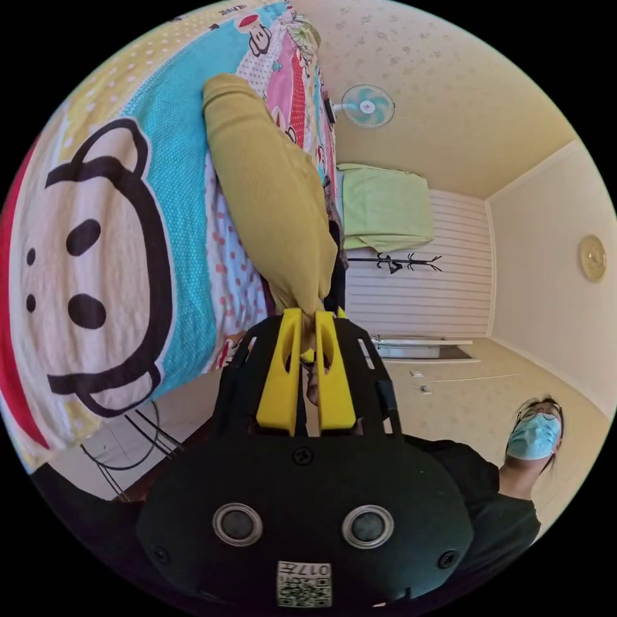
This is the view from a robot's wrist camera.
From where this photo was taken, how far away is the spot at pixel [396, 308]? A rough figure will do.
Around 7 ft.
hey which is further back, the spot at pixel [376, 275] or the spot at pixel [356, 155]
The spot at pixel [376, 275].
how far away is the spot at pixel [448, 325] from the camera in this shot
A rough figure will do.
Around 6 ft.
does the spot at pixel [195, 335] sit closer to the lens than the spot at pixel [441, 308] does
Yes.
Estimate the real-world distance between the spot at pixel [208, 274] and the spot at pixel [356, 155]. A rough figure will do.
Around 7 ft.
